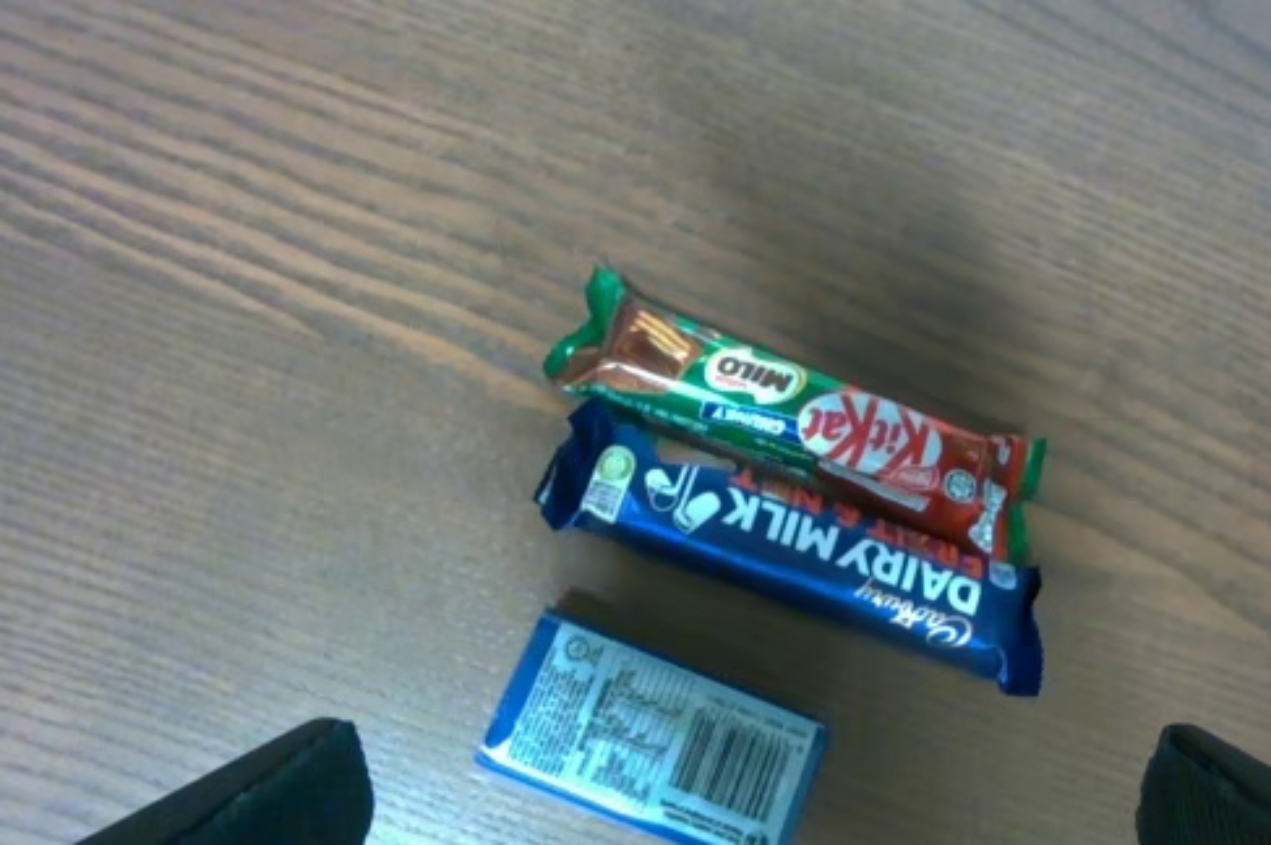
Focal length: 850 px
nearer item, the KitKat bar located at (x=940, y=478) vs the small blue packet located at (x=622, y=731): The small blue packet
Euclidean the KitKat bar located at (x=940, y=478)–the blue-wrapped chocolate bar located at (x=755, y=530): 2 in
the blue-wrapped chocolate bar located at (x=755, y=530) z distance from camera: 9 in
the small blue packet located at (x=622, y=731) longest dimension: 3 in
